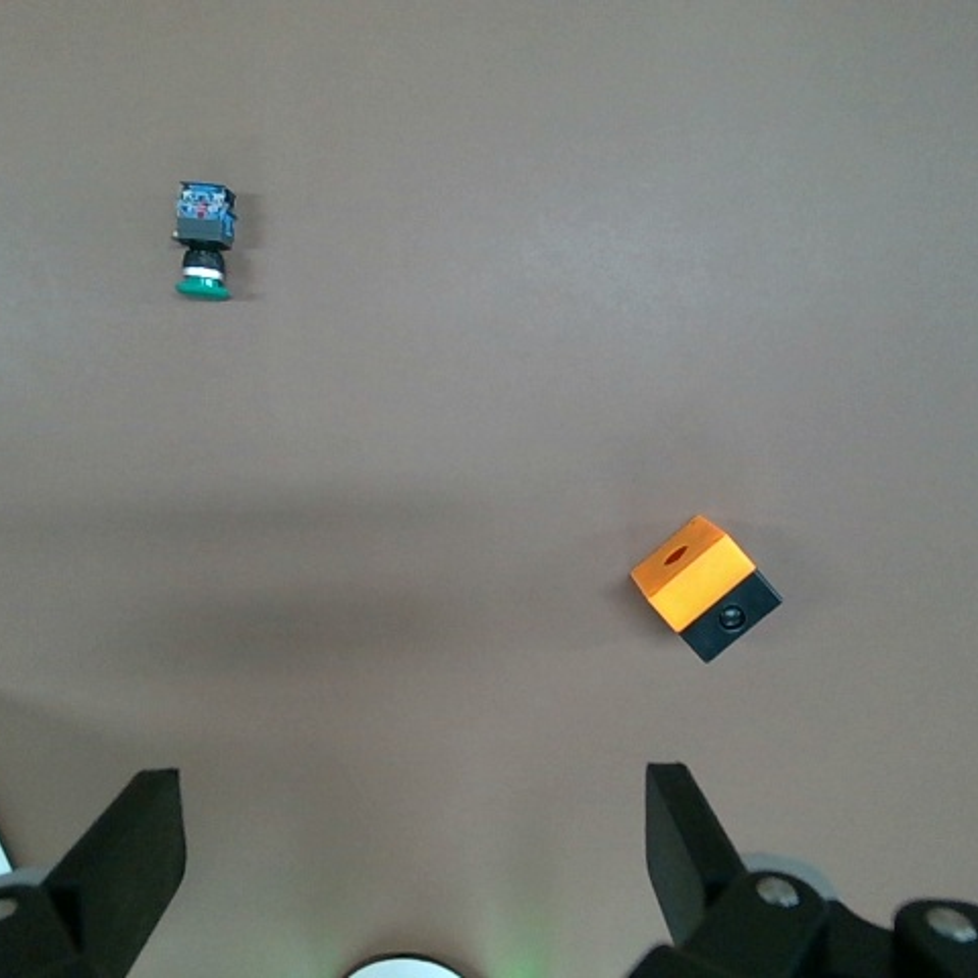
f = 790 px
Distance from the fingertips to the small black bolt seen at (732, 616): 439 mm.
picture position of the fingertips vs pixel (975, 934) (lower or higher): Higher.
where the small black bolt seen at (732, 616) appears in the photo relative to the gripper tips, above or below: Above.
